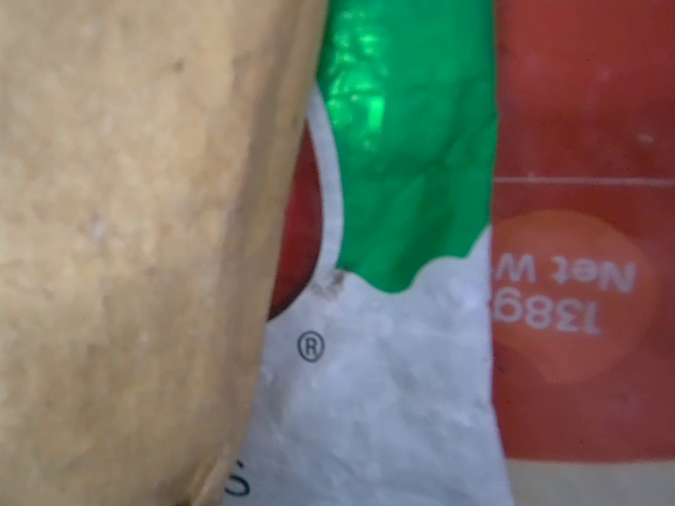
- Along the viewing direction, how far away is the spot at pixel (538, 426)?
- That's 10.0 cm.
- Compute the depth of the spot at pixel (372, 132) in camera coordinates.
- The camera is 9.0 cm from the spot at pixel (372, 132).
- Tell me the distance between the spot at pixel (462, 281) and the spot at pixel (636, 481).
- Straight line: 4.5 cm.
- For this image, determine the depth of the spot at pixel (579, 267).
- 9.7 cm from the camera.
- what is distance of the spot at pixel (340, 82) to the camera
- It's roughly 8.8 cm from the lens.
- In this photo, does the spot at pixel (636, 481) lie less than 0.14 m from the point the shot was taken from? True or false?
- true
